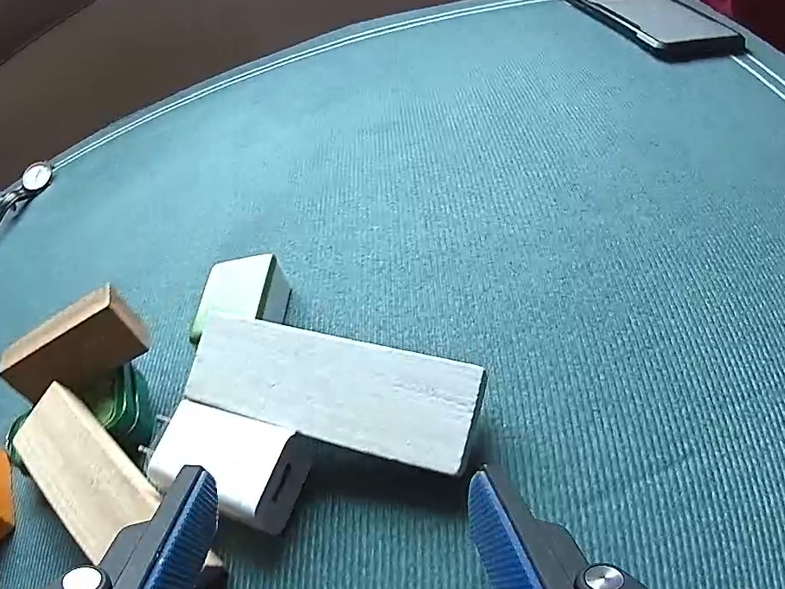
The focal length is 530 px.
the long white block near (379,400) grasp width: 3.0 cm
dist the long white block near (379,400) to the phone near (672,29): 31.0 cm
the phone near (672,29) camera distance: 25.2 cm
